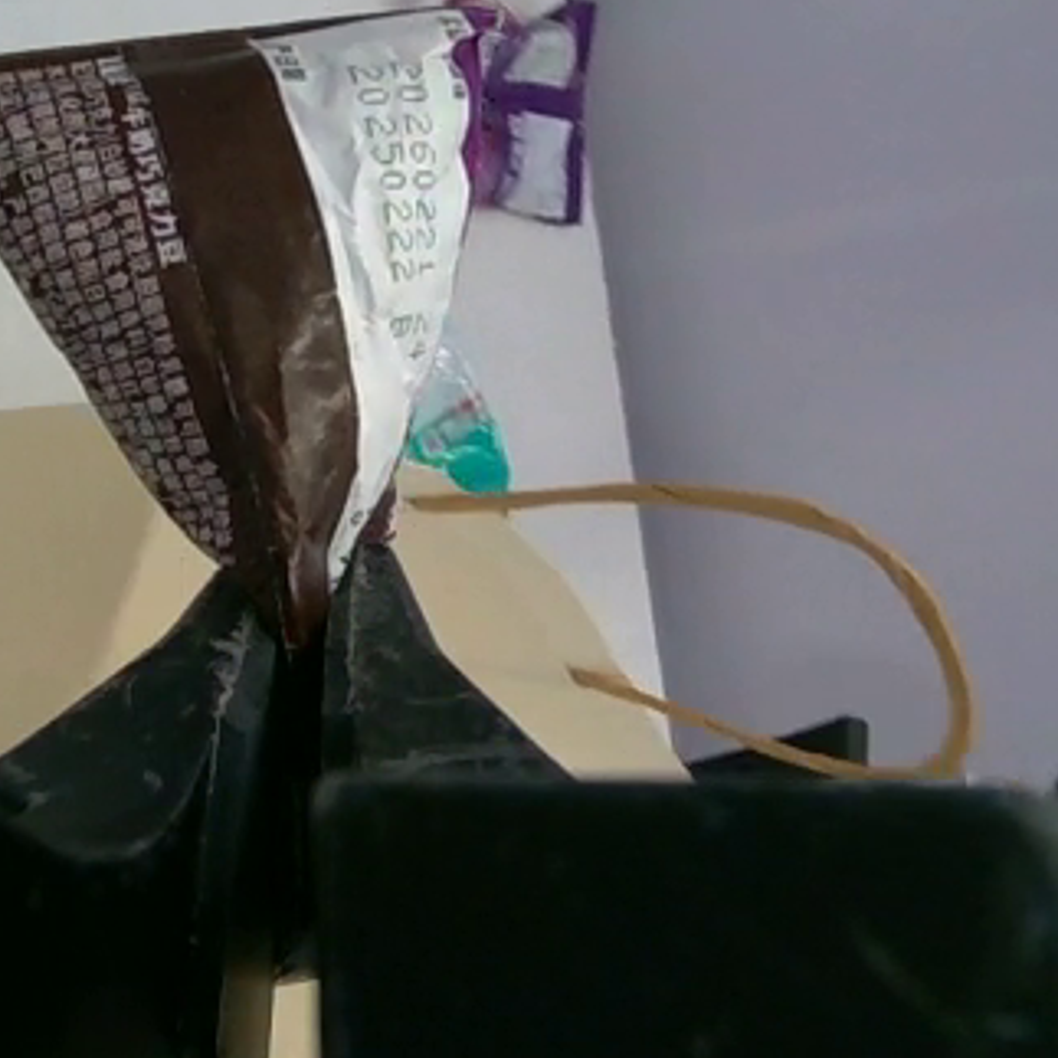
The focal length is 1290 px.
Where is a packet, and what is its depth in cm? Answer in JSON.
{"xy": [227, 214], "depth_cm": 11.6}
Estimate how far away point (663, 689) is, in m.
0.925
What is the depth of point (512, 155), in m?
0.737
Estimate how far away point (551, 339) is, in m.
0.796
